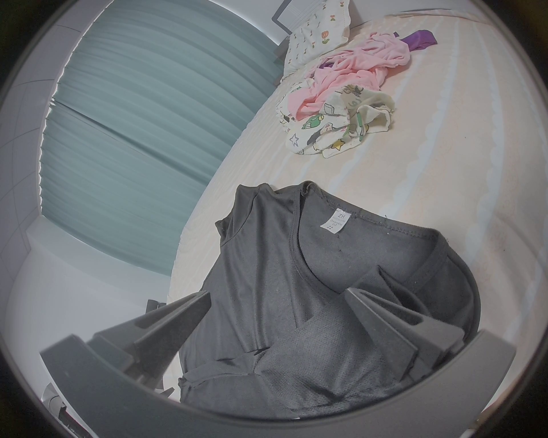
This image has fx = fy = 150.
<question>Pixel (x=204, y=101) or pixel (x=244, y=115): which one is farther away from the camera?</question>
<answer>pixel (x=244, y=115)</answer>
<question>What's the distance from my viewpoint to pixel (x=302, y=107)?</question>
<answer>~23.7 centimeters</answer>
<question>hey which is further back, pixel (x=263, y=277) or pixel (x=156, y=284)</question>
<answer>pixel (x=156, y=284)</answer>
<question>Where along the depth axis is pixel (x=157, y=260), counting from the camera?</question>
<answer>~184.0 centimeters</answer>
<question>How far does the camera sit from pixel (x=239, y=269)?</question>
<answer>~25.6 centimeters</answer>
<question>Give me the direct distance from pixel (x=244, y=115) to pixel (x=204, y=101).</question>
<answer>~40.5 centimeters</answer>
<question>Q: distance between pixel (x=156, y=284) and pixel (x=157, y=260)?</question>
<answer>~40.2 centimeters</answer>
